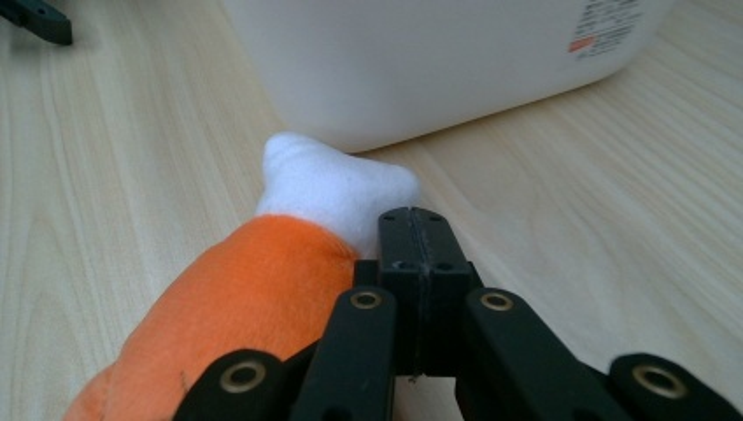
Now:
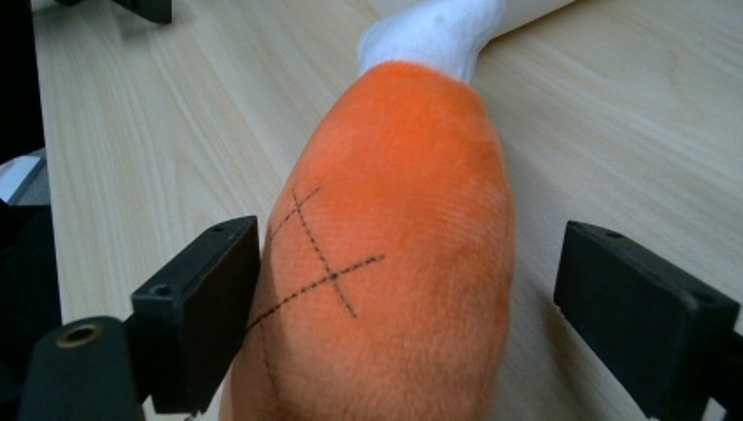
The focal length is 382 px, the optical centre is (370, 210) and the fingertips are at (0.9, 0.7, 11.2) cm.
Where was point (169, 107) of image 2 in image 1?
[43, 149]
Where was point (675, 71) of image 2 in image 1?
[535, 214]
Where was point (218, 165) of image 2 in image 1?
[79, 233]
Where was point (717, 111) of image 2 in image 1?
[559, 265]
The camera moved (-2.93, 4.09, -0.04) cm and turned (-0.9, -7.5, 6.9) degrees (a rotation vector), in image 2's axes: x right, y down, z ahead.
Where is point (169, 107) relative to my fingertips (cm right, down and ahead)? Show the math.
Same point in image 1: (43, 149)
Lens distortion: small
Corrected for the turn = (43, 149) rotated by (0.9, 7.5, -6.9) degrees = (116, 182)
Disparity in y = 182 - 107 = 75 px
Pixels from centre = 182 - 210 = -28 px
Depth = (focal length * move down - pixels from centre * move ahead) / disparity = (382 * 4.09 - (-28) * (-0.04)) / 75 = (1562.38 - 1.12) / 75 = 1561.26 / 75 = 20.8 cm
Right of the camera ≈ -11.1 cm
Down from the camera ≈ -5.6 cm
From the fingertips = (right, down, depth) - fingertips = (-11.1, -5.6, 20.8) - (0.9, 0.7, 11.2) = (-12.0, -6.3, 9.6) cm
Between the fingers? no
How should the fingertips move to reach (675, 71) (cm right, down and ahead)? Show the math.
Same point in image 1: (535, 214)
Lens distortion: small
Corrected for the turn = (535, 214) rotated by (0.9, 7.5, -6.9) degrees = (597, 184)
Disparity in y = 184 - 71 = 113 px
Pixels from centre = 184 - 210 = -26 px
Depth = (focal length * move down - pixels from centre * move ahead) / disparity = (382 * 4.09 - (-26) * (-0.04)) / 113 = (1562.38 - 1.04) / 113 = 1561.34 / 113 = 13.8 cm
Right of the camera = (x - centre x) * depth / focal length = (675 - 370) * 13.8 / 382 = 11.0 cm
Down from the camera = (y - centre y) * depth / focal length = (71 - 210) * 13.8 / 382 = -5.0 cm
From the fingertips = (right, down, depth) - fingertips = (11.0, -5.0, 13.8) - (0.9, 0.7, 11.2) = (10.1, -5.7, 2.6) cm
Between the fingers? no
